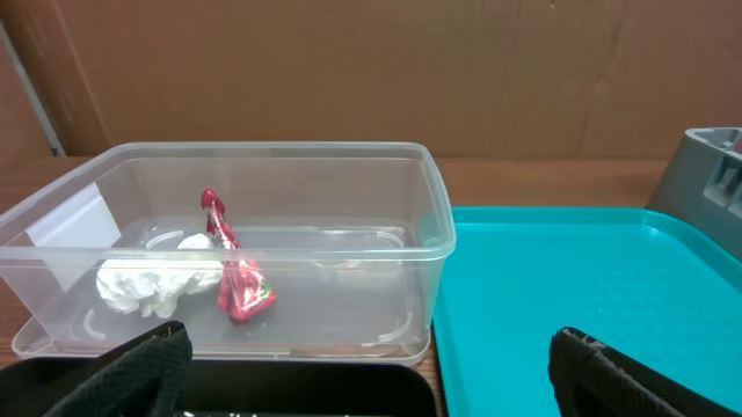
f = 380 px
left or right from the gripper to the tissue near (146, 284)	left
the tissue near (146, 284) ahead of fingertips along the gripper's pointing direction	15.8cm
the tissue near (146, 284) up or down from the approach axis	down
